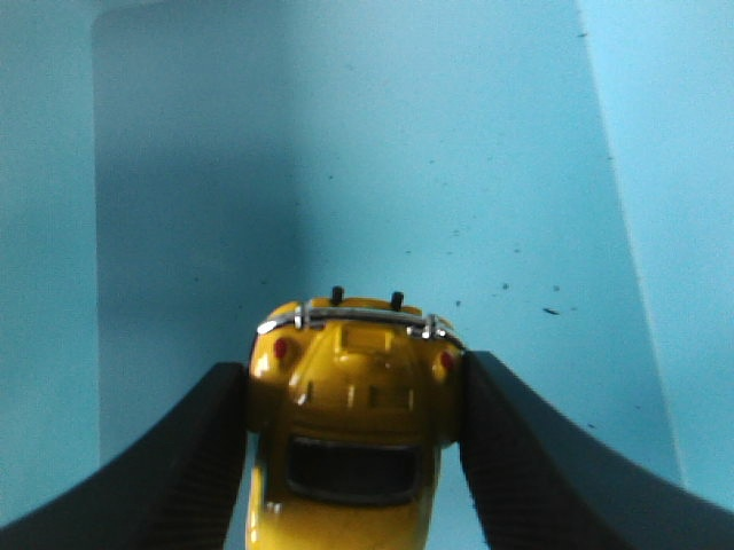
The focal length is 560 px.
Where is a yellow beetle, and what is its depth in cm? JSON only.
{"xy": [356, 386], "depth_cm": 9.8}
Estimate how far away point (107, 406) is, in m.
0.246
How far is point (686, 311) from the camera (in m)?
0.186
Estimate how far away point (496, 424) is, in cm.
9.4
